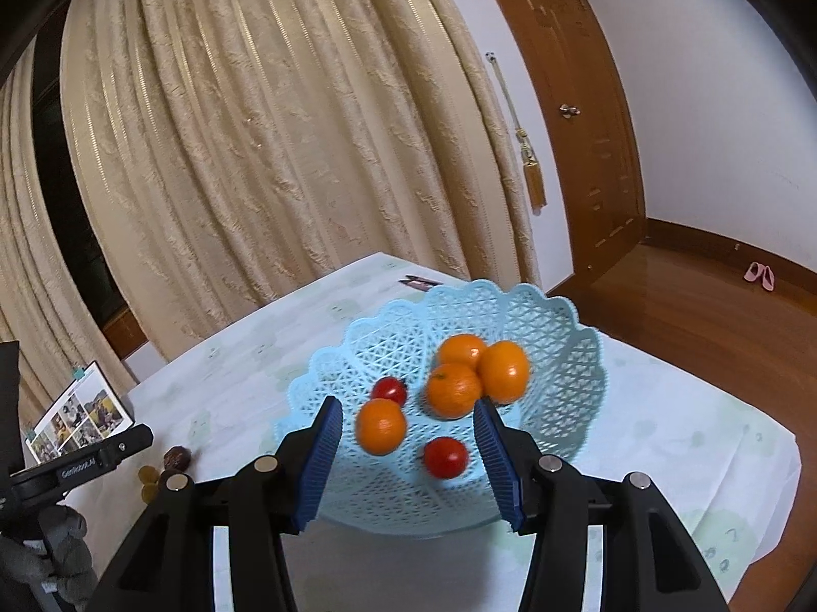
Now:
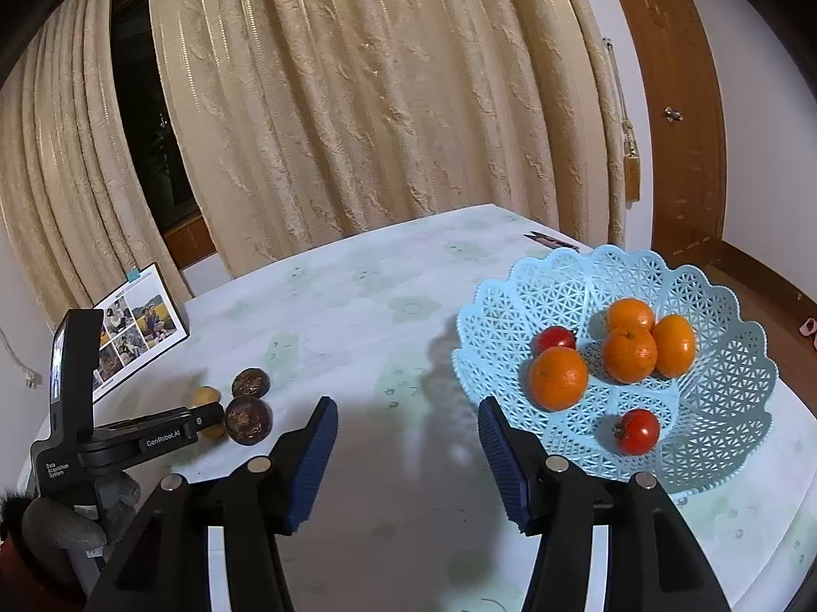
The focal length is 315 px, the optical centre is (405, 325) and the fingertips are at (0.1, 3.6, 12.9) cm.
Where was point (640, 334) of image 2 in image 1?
[452, 373]
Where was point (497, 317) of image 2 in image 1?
[334, 379]
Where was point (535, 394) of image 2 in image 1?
[362, 442]
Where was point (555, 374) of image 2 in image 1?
[368, 426]
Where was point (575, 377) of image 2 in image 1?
[390, 425]
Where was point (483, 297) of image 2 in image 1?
[317, 364]
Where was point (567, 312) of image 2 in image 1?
[407, 359]
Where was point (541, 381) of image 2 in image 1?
[361, 432]
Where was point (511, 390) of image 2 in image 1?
[344, 441]
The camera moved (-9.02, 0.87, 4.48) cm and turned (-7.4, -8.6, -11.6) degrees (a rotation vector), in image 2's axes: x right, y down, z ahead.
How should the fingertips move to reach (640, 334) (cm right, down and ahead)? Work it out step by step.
Same point in image 1: (452, 373)
Lens distortion: too large to triangulate
Estimated depth ~ 15.8 cm
Right of the camera ~ 14.9 cm
Down from the camera ~ 0.6 cm
Offset = (right, down, depth) - fingertips = (14.9, 0.6, 15.8) - (0.1, 3.6, 12.9) = (14.8, -3.0, 2.9) cm
Between the fingers? no
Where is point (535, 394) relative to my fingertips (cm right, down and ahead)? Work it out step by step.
Same point in image 1: (362, 442)
Lens distortion: too large to triangulate
Estimated depth ~ 17.3 cm
Right of the camera ~ 7.8 cm
Down from the camera ~ 4.1 cm
Offset = (right, down, depth) - fingertips = (7.8, 4.1, 17.3) - (0.1, 3.6, 12.9) = (7.7, 0.5, 4.4) cm
Between the fingers? no
